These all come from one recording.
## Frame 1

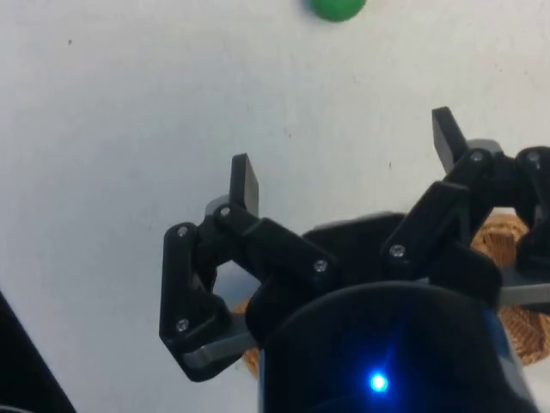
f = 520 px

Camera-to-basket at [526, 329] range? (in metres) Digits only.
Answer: 0.539
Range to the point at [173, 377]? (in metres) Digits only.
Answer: 0.647
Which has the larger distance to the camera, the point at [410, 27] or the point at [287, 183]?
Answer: point at [287, 183]
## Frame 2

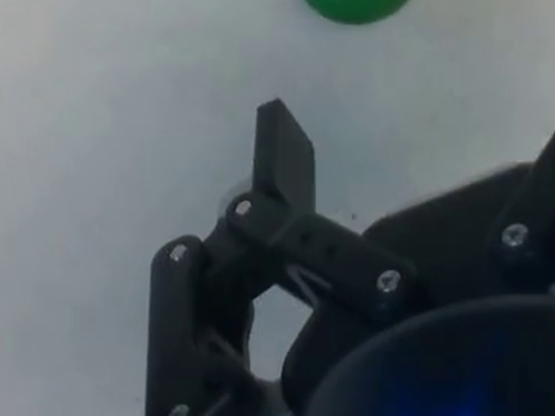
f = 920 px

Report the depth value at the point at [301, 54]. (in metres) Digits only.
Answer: 0.351
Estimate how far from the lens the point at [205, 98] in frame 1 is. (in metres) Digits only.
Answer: 0.439
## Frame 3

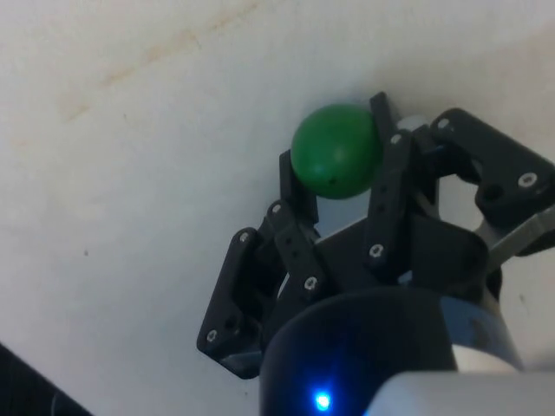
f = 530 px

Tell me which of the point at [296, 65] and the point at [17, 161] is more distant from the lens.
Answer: point at [17, 161]
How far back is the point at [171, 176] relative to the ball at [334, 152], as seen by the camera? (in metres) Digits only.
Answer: 0.094
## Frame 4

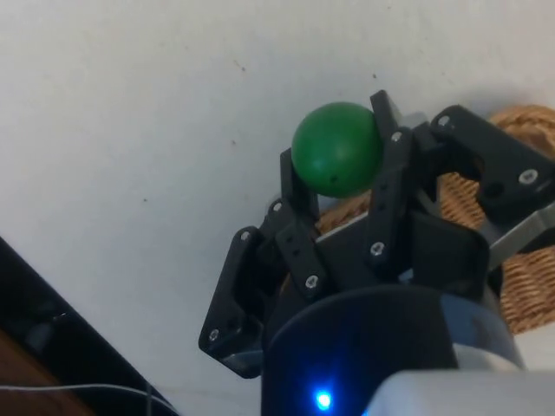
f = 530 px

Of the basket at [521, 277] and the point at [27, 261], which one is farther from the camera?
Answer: point at [27, 261]
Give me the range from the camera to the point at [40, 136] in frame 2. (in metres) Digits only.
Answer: 0.389
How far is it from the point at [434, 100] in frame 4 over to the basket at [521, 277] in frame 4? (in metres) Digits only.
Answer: 0.179
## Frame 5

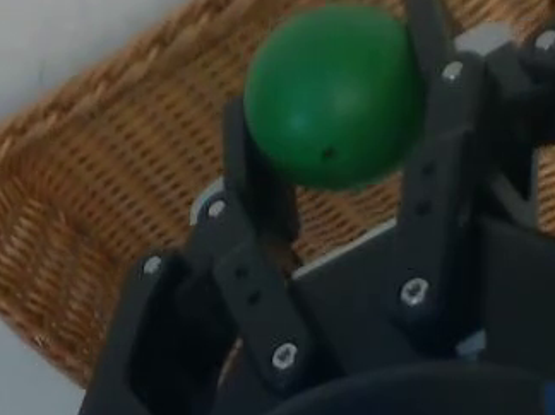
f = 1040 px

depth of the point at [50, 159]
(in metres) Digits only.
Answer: 0.468
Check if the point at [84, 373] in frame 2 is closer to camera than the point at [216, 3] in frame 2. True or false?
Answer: false
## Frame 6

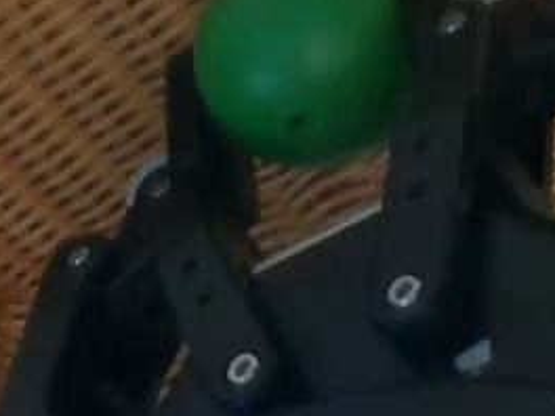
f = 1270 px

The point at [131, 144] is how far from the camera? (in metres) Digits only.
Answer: 0.358
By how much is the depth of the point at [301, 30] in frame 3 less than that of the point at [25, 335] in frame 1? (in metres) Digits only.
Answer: 0.365
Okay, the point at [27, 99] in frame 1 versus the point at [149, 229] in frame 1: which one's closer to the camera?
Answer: point at [27, 99] in frame 1
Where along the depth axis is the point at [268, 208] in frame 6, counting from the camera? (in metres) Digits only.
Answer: 0.364
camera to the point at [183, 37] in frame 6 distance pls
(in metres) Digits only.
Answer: 0.335
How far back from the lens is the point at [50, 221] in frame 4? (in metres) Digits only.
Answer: 0.532
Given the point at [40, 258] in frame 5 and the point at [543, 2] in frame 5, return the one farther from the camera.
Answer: point at [40, 258] in frame 5
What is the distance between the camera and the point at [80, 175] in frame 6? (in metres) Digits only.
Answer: 0.367
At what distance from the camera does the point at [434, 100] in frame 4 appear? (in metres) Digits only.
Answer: 0.387
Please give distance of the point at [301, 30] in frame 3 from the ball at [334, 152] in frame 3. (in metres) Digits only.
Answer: 0.064
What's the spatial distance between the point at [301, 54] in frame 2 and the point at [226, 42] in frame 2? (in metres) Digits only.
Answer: 0.029
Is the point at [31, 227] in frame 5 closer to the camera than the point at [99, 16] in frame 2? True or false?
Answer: false
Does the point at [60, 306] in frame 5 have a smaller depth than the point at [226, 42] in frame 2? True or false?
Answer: false
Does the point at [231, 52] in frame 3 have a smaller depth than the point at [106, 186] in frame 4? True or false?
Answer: true
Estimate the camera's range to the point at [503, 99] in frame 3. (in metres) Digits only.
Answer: 0.243
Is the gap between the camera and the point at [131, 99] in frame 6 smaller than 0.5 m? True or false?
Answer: true
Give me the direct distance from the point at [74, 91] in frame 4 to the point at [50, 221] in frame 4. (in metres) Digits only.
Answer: 0.160
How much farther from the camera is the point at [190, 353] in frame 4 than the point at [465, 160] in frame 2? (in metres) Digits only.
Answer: 0.270
